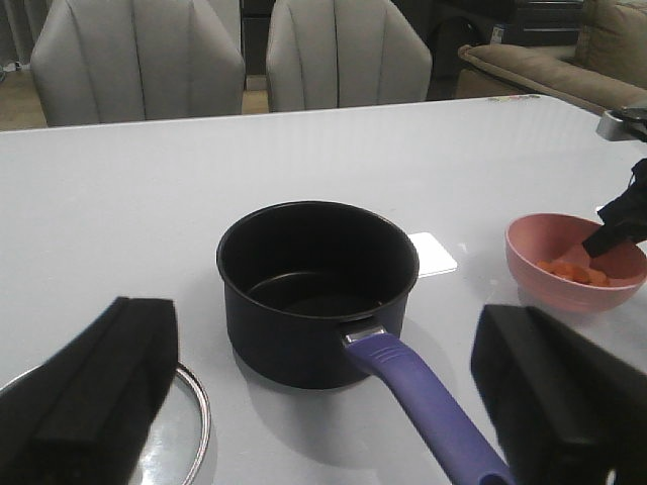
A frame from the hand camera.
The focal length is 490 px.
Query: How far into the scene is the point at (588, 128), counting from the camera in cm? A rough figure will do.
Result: 98 centimetres
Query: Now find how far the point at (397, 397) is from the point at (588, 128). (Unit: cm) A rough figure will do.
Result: 88 centimetres
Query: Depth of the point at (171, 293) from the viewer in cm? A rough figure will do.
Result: 49 centimetres
